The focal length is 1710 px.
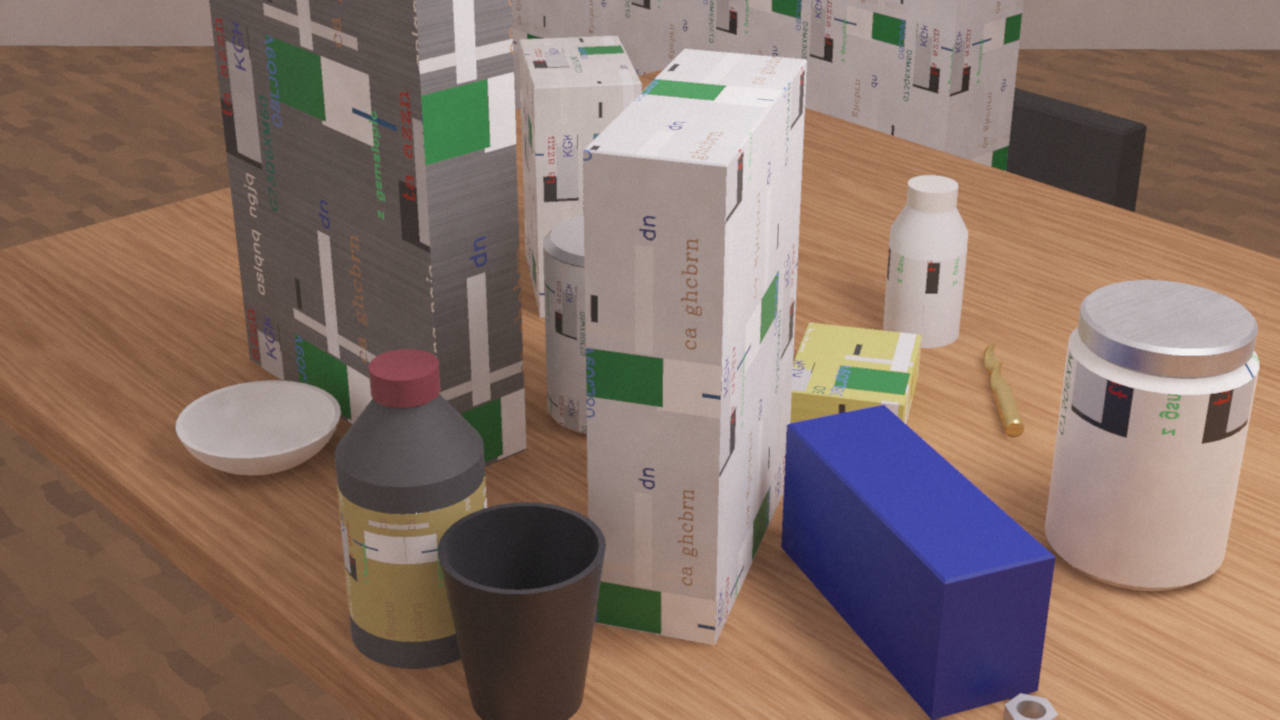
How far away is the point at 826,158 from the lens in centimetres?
136.3

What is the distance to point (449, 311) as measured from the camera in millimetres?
870

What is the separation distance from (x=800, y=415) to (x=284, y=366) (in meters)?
0.31

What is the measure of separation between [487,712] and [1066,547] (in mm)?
298

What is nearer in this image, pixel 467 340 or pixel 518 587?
pixel 518 587

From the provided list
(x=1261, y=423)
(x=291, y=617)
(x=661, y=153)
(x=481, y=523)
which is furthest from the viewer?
(x=1261, y=423)

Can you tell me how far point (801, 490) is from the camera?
819 mm

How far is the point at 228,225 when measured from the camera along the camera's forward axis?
123.6cm

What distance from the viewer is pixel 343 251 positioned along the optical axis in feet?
3.00

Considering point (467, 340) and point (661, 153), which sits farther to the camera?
point (467, 340)

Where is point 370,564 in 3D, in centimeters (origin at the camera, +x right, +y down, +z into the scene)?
(-11.8, 8.9, 74.6)

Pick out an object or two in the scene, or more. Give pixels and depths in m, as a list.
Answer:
- bowl (258,426): 0.957 m

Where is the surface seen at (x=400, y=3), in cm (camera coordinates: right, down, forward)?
(-11.2, -16.7, 80.2)

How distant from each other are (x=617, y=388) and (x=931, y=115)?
3.916ft

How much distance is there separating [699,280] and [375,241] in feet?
0.81

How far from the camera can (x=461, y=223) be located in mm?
856

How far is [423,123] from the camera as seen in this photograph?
32.24 inches

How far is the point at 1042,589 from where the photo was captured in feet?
2.38
